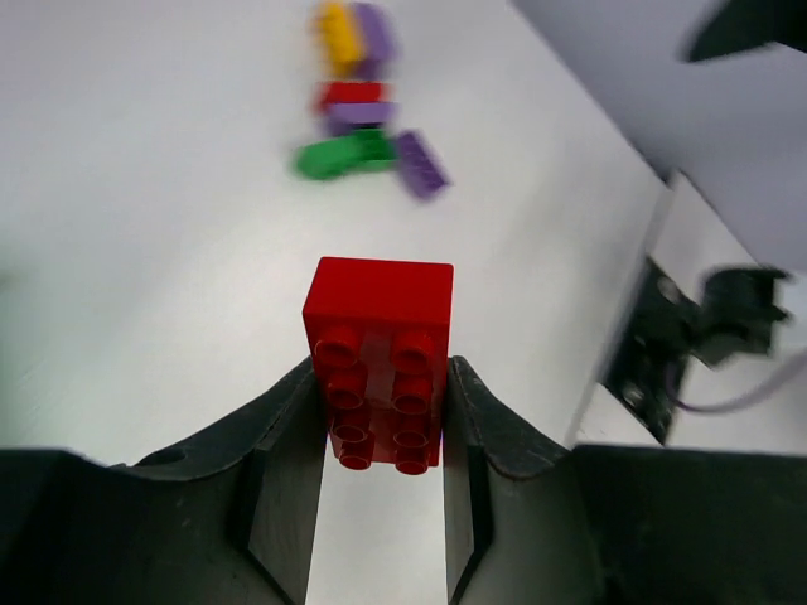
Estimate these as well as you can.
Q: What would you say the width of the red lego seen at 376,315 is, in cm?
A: 3
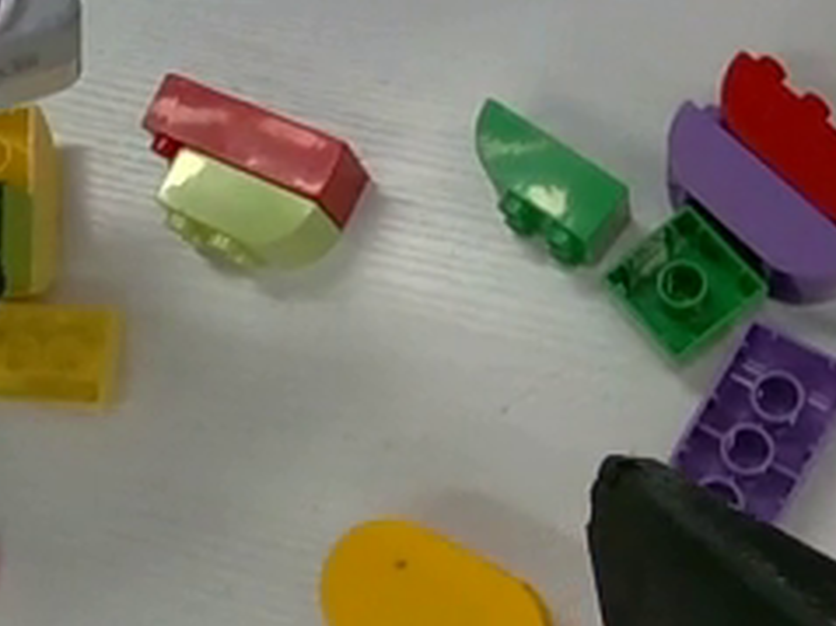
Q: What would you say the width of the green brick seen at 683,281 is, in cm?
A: 3
